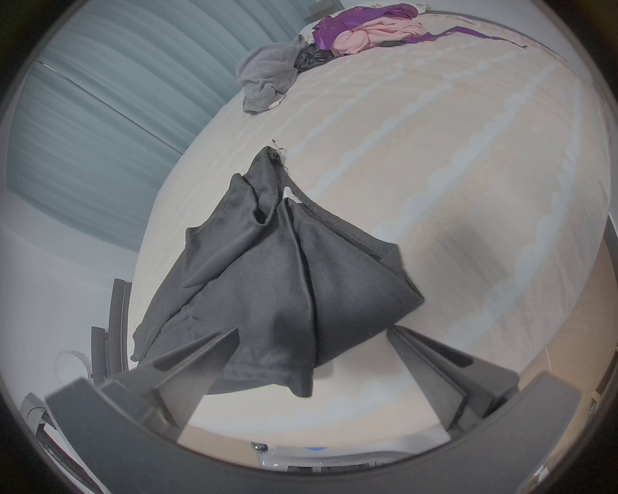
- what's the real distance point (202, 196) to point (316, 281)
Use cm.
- approx. 32.2 centimeters
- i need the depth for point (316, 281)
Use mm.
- approx. 107 millimeters
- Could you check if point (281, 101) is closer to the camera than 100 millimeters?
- no
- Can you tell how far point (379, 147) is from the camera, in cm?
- approx. 12.7 centimeters
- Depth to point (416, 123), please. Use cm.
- approx. 11.3 centimeters
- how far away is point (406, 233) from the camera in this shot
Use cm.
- approx. 9.6 centimeters
